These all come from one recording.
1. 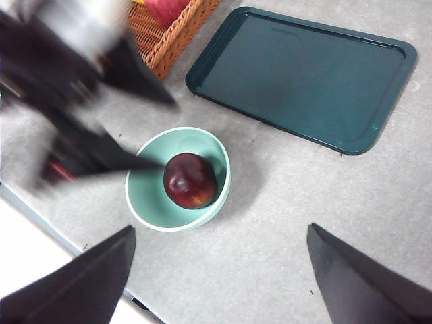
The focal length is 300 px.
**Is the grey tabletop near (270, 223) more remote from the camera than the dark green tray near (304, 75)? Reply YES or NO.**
NO.

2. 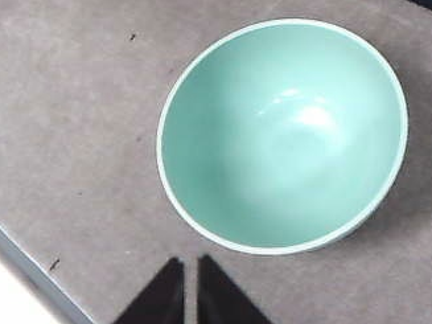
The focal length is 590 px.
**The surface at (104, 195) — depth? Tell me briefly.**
36.4 centimeters.

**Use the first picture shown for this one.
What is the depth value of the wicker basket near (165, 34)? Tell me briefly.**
About 41.0 centimeters.

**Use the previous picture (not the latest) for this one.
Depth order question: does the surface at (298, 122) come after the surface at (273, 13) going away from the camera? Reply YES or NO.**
NO.

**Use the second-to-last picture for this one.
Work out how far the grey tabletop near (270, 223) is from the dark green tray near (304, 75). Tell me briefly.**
19.8 centimeters

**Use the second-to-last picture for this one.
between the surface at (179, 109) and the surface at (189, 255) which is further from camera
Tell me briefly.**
The more distant is the surface at (179, 109).

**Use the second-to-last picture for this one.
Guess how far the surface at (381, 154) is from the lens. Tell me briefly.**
Looks like 33.1 centimeters.

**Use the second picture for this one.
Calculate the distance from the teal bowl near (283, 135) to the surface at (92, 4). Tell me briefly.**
approx 18.2 centimeters

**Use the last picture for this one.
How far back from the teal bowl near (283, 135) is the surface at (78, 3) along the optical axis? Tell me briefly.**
9.0 centimeters behind.

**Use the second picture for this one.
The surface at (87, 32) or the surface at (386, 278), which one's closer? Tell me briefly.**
the surface at (386, 278)

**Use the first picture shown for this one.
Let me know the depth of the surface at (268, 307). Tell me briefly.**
I'd say 30.1 centimeters.

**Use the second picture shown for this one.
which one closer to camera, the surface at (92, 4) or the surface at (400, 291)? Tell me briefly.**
The closer one is the surface at (400, 291).

